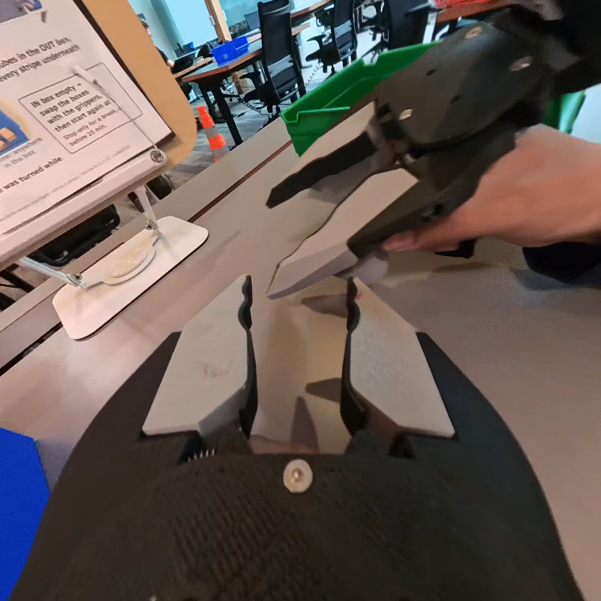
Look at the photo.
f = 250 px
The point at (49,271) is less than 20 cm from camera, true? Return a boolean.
false
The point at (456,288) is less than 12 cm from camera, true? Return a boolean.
false
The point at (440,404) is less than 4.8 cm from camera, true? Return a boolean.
false
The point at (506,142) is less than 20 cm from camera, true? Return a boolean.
true
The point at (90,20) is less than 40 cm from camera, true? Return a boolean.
true
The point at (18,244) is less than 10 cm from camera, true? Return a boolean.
false
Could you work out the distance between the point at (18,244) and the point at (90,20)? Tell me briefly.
Just about 21.6 cm.
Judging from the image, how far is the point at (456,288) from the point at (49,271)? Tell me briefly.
45.1 cm
